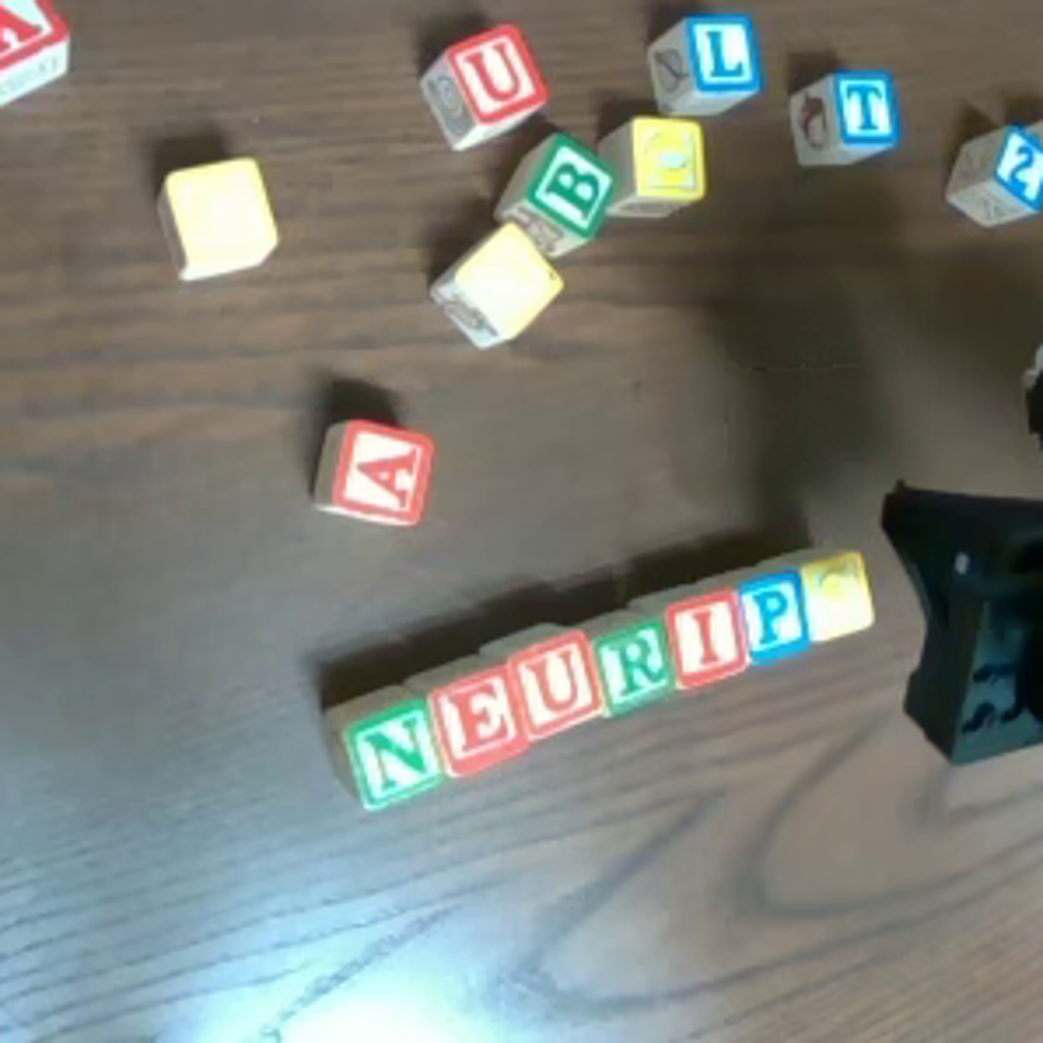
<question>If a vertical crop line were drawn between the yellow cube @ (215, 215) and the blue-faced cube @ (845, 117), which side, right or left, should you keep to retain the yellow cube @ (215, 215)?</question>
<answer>left</answer>
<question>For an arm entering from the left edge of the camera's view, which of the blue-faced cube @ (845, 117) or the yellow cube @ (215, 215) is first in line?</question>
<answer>the yellow cube</answer>
